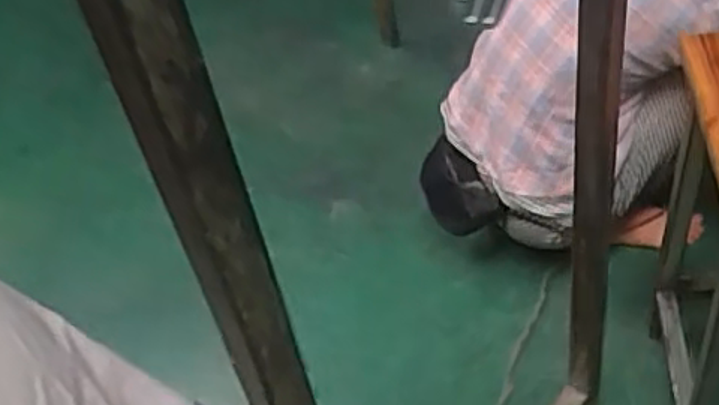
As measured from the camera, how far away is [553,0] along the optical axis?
1.35 meters

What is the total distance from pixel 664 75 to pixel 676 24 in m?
0.10

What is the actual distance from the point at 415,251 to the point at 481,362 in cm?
32.1

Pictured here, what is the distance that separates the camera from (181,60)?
387 mm

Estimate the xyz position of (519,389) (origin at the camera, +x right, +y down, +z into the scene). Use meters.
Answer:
(0.265, 0.309, 1.470)

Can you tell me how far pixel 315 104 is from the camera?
82.61 inches

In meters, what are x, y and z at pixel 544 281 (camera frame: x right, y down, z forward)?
(0.326, 0.140, 1.552)

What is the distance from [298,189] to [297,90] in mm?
243

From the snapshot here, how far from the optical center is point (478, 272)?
1633 mm

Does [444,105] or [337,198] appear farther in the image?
[337,198]

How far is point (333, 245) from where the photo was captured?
6.246 feet

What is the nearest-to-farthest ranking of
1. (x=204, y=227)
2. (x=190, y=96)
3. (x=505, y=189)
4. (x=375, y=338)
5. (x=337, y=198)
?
(x=190, y=96), (x=204, y=227), (x=505, y=189), (x=375, y=338), (x=337, y=198)

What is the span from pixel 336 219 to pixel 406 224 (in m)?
0.19

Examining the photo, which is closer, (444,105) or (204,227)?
(204,227)

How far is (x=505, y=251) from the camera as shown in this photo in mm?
1634

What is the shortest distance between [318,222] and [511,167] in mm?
604

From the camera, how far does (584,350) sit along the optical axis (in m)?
1.02

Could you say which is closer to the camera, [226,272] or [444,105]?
[226,272]

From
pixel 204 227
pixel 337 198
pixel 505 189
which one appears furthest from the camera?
pixel 337 198

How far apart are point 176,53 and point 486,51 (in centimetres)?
116.1

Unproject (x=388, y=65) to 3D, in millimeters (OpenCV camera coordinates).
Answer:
(68, -305, 1995)

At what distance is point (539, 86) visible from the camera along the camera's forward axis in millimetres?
1387

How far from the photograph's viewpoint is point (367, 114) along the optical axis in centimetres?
198.2
